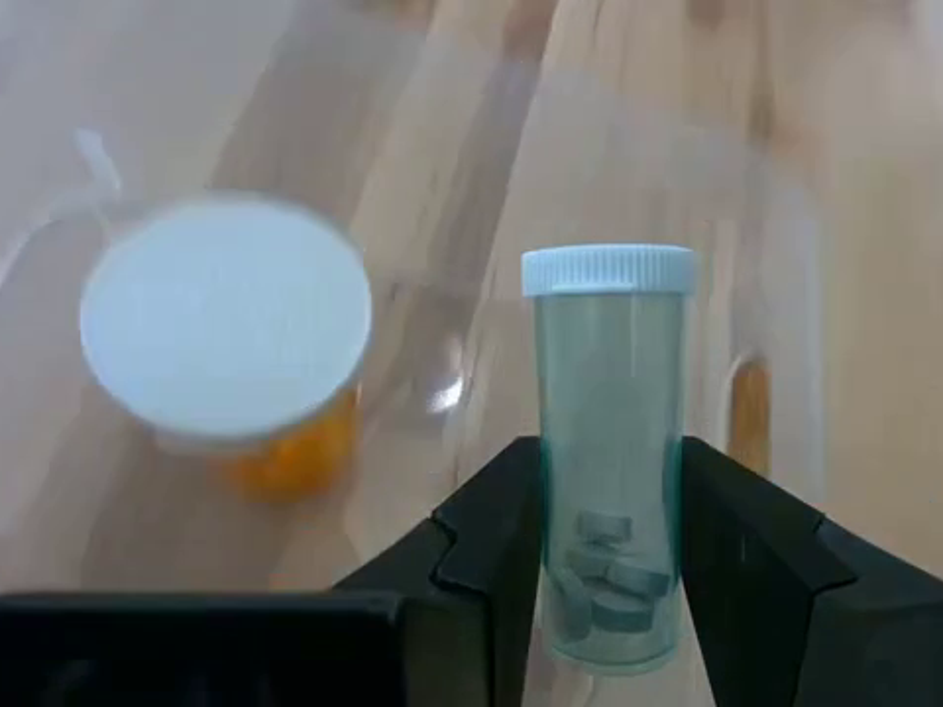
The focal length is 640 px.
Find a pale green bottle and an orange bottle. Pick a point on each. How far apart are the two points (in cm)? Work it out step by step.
Pale green bottle: pixel (608, 452), depth: about 9.1 cm
Orange bottle: pixel (234, 354), depth: about 11.0 cm
Offset across the image: about 6.5 cm
Depth offset = 11.0 - 9.1 = 1.9 cm
Straight-line distance = sqrt(offset across the image^2 + depth offset^2) = sqrt(6.5^2 + 1.9^2) = 6.8 cm
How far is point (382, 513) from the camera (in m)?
0.174
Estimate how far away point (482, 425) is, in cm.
19.0
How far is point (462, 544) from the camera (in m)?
0.068
